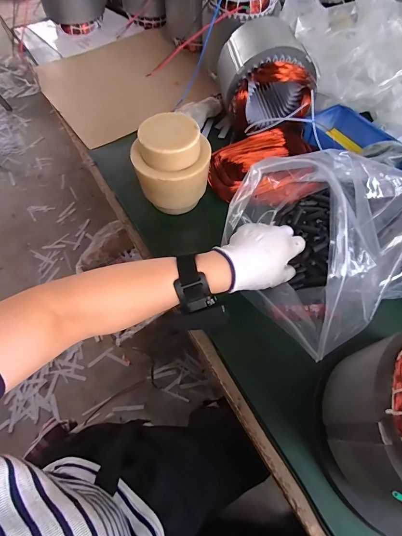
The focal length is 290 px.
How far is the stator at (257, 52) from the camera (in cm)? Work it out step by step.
Opposite edges: (217, 85), (310, 57)
Real size ≈ 17.6 cm
Size in pixels = √((310 - 217)² + (85 - 57)²) = 97 px
Distance = focal length · real size / size in pixels = 290 · 17.6 / 97 = 52.6 cm
